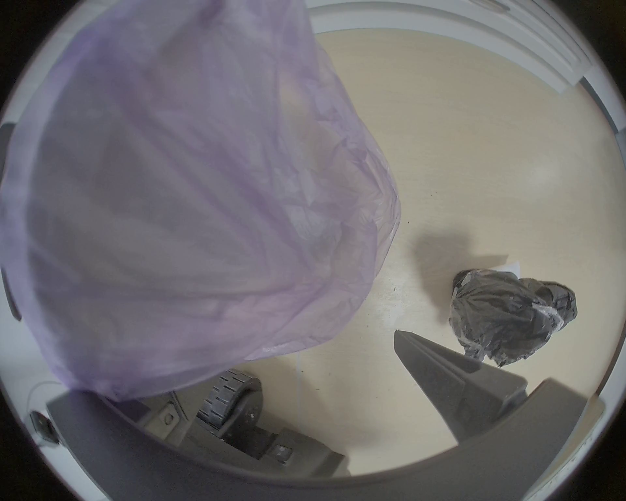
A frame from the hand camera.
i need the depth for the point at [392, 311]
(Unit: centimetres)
22.0 centimetres

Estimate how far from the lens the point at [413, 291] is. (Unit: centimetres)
21.1 centimetres

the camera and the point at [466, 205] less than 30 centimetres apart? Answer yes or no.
yes

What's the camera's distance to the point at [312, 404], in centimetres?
26.5 centimetres

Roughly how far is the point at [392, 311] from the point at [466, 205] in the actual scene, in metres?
0.186 metres

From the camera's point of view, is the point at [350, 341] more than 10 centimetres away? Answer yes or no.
yes

